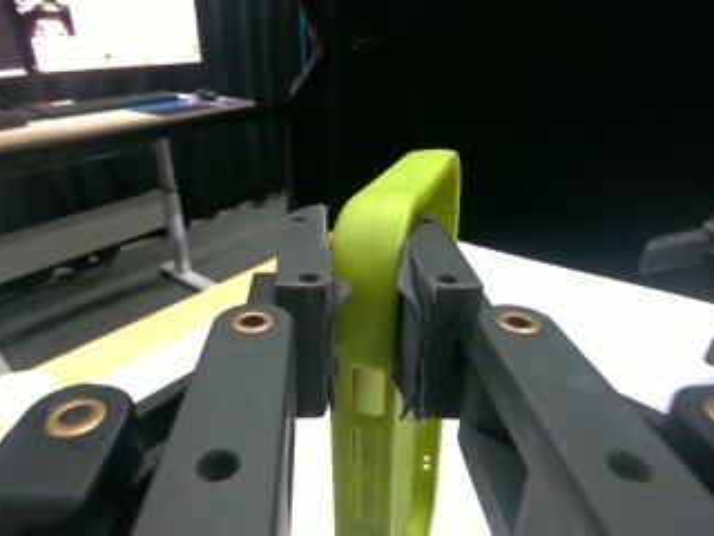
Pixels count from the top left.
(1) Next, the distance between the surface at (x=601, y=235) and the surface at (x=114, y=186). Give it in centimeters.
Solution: Estimated: 184.2 centimeters.
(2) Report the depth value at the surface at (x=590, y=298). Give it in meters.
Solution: The surface at (x=590, y=298) sits about 0.555 meters away.
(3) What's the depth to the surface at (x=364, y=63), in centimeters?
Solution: The surface at (x=364, y=63) sits about 154.0 centimeters away.
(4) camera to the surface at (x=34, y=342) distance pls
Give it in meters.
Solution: Close to 1.588 meters.
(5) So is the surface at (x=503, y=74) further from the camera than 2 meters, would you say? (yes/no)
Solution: no
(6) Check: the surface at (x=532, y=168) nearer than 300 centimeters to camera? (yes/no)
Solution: yes
